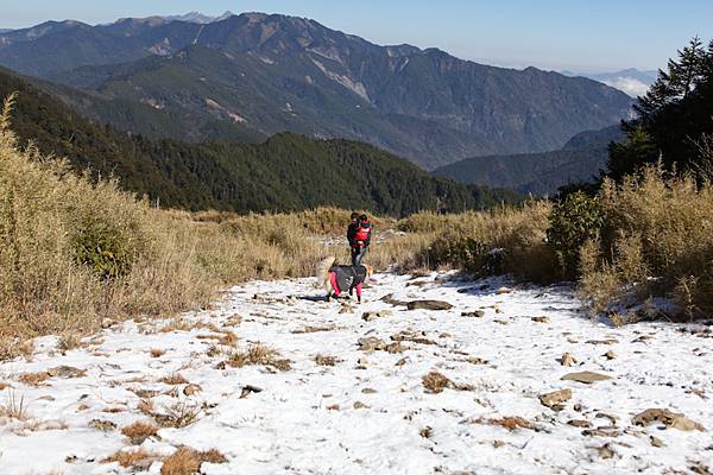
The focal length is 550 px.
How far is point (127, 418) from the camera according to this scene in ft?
12.6

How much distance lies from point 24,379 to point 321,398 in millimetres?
2416

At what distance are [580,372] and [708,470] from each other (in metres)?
1.82

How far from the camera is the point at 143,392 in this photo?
443 cm

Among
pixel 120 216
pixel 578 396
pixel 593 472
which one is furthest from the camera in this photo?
pixel 120 216

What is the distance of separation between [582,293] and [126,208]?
744cm

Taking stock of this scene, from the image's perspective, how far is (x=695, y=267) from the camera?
22.9 ft

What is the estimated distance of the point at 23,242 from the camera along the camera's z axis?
659cm

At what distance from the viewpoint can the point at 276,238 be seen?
1688 cm

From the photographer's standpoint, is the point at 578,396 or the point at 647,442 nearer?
the point at 647,442

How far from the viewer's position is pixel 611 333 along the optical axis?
6449mm

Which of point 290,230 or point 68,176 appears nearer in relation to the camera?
point 68,176

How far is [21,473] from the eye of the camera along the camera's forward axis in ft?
9.52

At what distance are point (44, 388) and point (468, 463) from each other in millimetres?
3269

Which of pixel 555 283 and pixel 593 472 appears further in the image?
pixel 555 283

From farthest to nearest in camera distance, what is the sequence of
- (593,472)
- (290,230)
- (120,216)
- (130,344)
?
(290,230) → (120,216) → (130,344) → (593,472)

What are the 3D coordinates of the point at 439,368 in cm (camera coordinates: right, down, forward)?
(80, 127, 532)

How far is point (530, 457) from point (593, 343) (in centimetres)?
299

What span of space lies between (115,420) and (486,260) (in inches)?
332

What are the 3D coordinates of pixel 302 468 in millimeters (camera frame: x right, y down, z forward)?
(-326, 1392, 3307)

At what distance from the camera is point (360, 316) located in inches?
324

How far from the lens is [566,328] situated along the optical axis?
6863 millimetres

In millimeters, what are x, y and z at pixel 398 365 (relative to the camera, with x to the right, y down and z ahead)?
(420, 1270, 5461)
